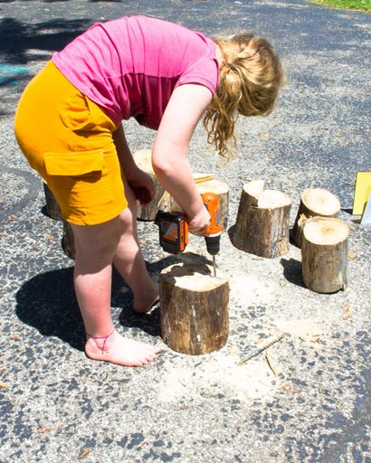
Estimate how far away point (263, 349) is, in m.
2.641
